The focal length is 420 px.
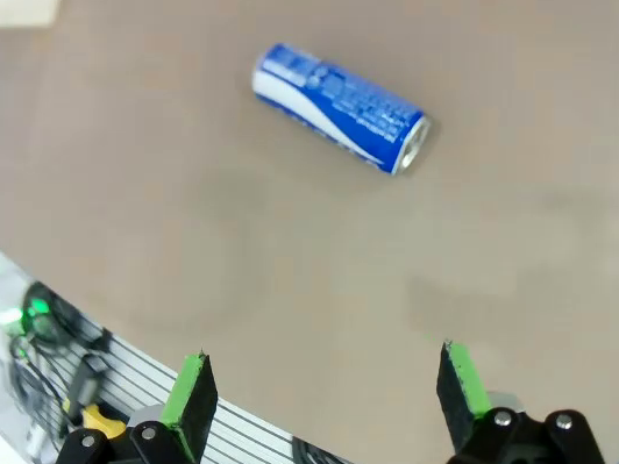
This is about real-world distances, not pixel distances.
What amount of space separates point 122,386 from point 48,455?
1.387ft

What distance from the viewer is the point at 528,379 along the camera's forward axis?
1.010ft

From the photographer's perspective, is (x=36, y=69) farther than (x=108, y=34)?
Yes

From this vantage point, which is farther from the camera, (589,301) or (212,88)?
(212,88)

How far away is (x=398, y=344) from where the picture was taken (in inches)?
13.63

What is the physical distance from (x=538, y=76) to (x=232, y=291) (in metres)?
0.325

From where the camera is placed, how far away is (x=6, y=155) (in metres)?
0.531

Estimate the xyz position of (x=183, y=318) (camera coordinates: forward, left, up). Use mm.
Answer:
(427, 131, -89)

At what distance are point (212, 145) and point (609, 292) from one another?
0.367m

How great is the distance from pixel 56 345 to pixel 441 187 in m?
0.724

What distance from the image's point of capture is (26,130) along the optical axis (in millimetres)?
506

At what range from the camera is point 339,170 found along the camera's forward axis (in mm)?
349

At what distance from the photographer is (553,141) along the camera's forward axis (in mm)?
284

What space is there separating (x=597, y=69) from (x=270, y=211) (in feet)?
0.981

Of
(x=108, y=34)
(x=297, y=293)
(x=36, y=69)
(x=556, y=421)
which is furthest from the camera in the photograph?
(x=36, y=69)

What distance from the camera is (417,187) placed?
32.7 centimetres

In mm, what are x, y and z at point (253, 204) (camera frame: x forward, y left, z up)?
(382, 50, 25)

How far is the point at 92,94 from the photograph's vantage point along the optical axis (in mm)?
447

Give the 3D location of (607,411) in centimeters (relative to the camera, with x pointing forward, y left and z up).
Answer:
(28.3, -25.4, -15.3)

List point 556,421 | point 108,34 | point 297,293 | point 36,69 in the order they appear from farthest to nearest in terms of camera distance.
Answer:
point 36,69
point 108,34
point 297,293
point 556,421

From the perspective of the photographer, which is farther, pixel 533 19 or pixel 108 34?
pixel 108 34

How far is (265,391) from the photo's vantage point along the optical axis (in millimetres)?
401

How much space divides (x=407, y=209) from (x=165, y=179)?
240mm
